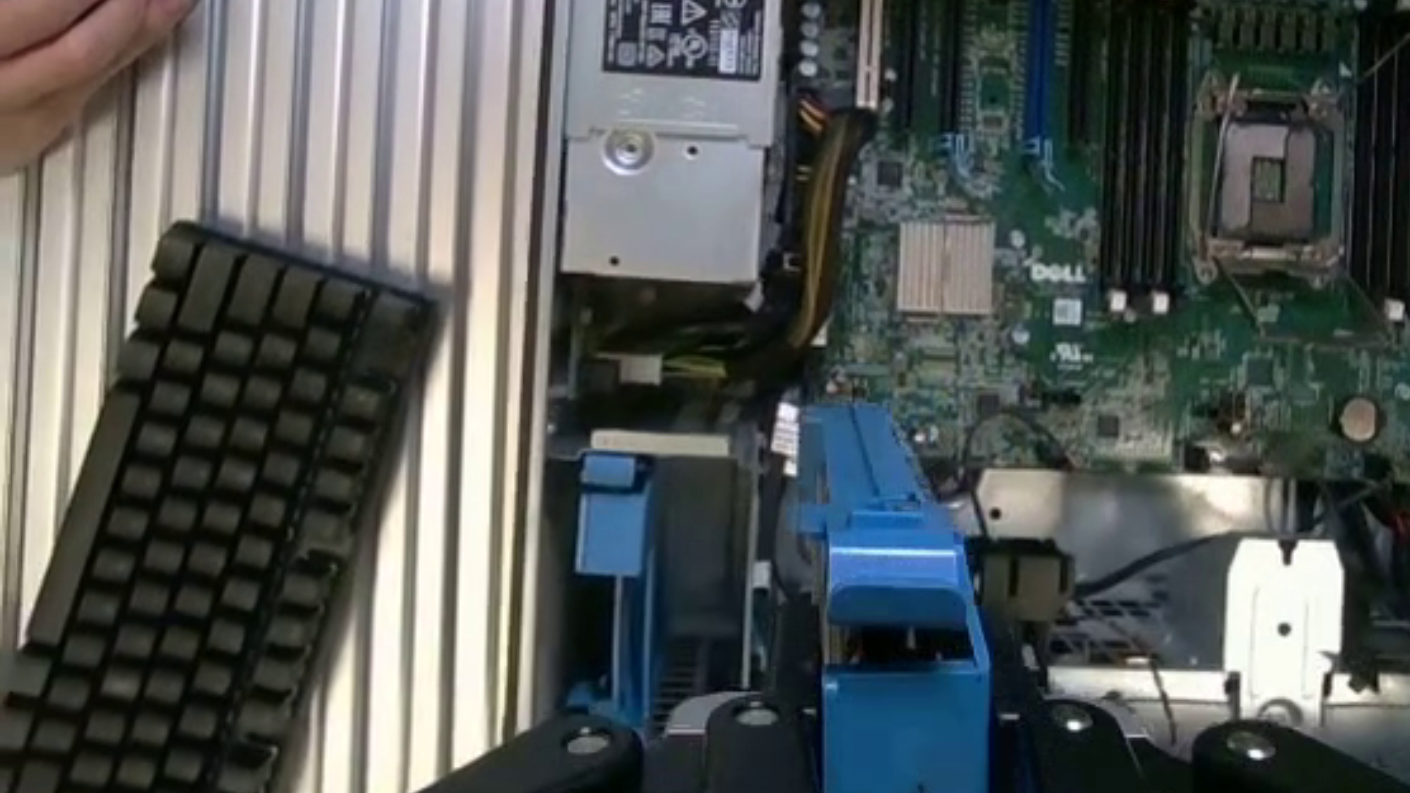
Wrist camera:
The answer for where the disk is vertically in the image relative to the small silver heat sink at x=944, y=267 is down.
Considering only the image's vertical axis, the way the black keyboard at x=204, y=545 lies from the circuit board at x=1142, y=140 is down.
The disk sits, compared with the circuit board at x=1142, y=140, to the left in the photo.
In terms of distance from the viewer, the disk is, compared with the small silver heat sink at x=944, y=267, closer.
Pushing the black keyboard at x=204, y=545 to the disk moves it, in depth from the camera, closer
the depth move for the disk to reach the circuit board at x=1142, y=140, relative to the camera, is farther
